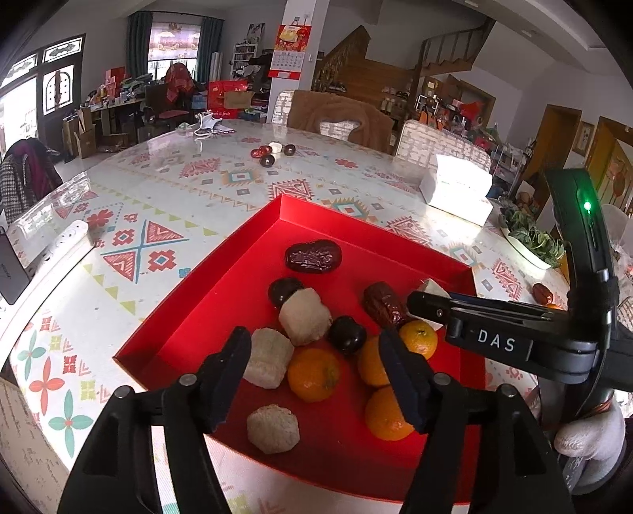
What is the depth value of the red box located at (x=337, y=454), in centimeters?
11.7 centimeters
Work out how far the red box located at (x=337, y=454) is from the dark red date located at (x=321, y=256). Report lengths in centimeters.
15.9 centimeters
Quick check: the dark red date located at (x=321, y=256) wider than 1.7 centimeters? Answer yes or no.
Yes
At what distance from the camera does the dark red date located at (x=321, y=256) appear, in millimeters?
215 millimeters
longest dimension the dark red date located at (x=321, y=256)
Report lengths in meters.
0.051 meters
